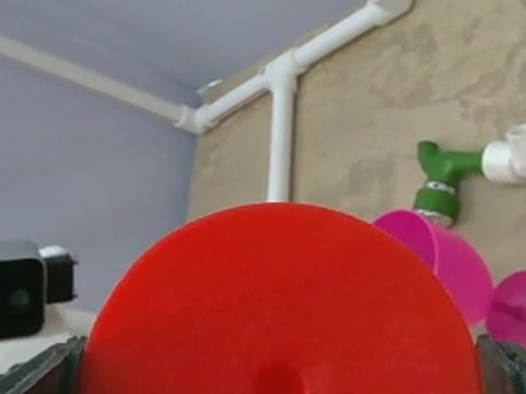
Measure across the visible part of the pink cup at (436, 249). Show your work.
Real size ≈ 9.2 cm
Endpoints: (400, 211), (489, 306)
Apparent size = √((489 − 400)² + (306 − 211)²) = 130 px
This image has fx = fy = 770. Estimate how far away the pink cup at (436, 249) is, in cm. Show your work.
Depth = focal length × real size ÷ apparent size = 770 × 9.2 ÷ 130 = 54.5 cm
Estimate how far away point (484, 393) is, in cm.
13.0
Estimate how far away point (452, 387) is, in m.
0.124
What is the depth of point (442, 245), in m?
0.503
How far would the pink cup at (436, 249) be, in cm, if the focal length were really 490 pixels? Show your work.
Depth = focal length × real size ÷ apparent size = 490 × 9.2 ÷ 130 = 34.7 cm
